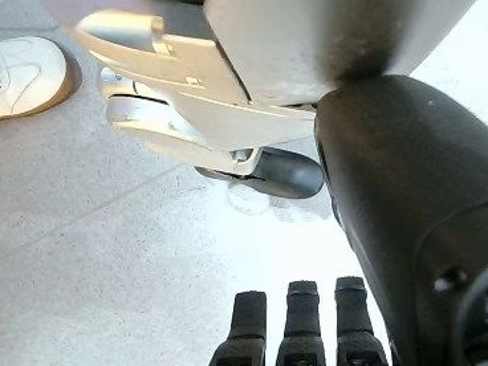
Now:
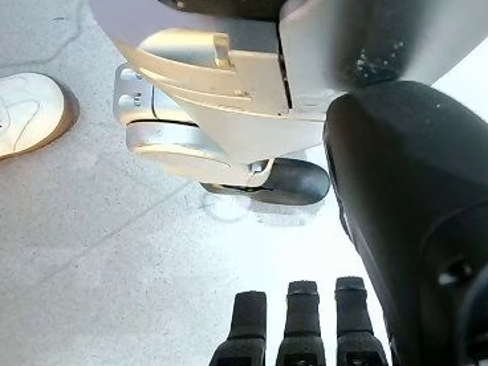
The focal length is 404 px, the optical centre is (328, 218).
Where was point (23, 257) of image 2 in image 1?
[9, 220]
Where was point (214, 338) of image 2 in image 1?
[190, 322]
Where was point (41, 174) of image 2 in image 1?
[37, 139]
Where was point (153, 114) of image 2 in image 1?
[133, 90]
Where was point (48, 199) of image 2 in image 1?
[41, 165]
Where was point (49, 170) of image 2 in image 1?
[45, 136]
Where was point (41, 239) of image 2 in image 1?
[30, 204]
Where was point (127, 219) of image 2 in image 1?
[117, 193]
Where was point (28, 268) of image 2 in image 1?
[14, 231]
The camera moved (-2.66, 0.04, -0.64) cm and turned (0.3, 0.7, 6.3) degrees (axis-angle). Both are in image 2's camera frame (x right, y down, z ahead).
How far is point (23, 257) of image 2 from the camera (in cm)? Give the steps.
Same point in image 1: (9, 220)
Lens distortion: small
Corrected for the turn = (9, 220) rotated by (-0.3, -0.7, -6.3) degrees = (3, 258)
Parallax in x = 3 - 23 = -20 px
Pixels from centre = 3 - 328 = -325 px
Depth = (focal length * move right - pixels from centre * move ahead) / parallax = (404 * (-2.66) - (-325) * (-0.64)) / (-20) = (-1074.64 - 208) / (-20) = -1282.64 / (-20) = 64.1 cm
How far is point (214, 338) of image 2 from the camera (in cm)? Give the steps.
Same point in image 1: (190, 322)
Lens distortion: small
Corrected for the turn = (190, 322) rotated by (-0.3, -0.7, -6.3) degrees = (197, 340)
Parallax in x = 197 - 214 = -17 px
Pixels from centre = 197 - 328 = -131 px
Depth = (focal length * move right - pixels from centre * move ahead) / parallax = (404 * (-2.66) - (-131) * (-0.64)) / (-17) = (-1074.64 - 83.84) / (-17) = -1158.48 / (-17) = 68.1 cm
